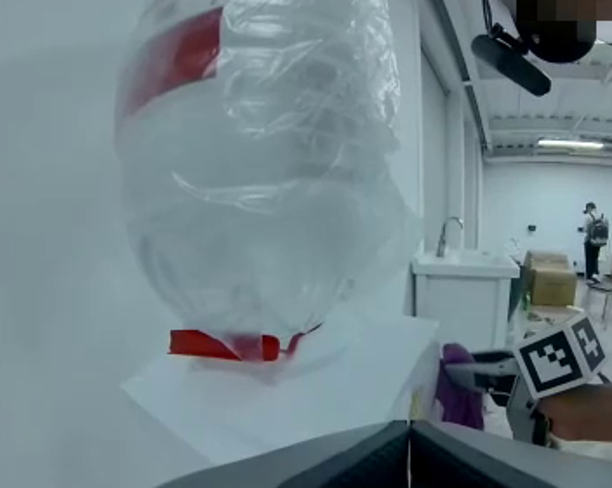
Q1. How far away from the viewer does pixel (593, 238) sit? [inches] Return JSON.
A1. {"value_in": 89.8}

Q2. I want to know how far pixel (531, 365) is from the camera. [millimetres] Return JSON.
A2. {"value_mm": 174}

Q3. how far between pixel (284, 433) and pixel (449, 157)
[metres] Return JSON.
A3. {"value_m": 3.022}

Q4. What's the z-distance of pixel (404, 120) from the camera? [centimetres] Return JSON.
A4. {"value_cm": 119.6}

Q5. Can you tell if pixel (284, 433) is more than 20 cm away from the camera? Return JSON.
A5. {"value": false}

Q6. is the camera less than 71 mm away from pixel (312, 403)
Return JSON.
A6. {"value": false}

